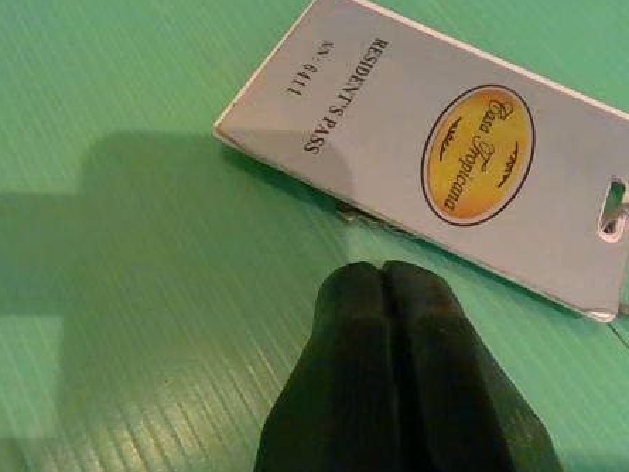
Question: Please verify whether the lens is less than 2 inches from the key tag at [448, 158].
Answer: nope

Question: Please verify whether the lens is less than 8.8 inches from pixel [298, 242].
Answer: yep

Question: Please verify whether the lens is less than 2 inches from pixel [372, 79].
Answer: nope

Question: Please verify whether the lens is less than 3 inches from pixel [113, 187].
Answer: nope

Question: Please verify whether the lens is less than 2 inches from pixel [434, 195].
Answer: nope

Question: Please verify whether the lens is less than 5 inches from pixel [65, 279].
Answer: yep

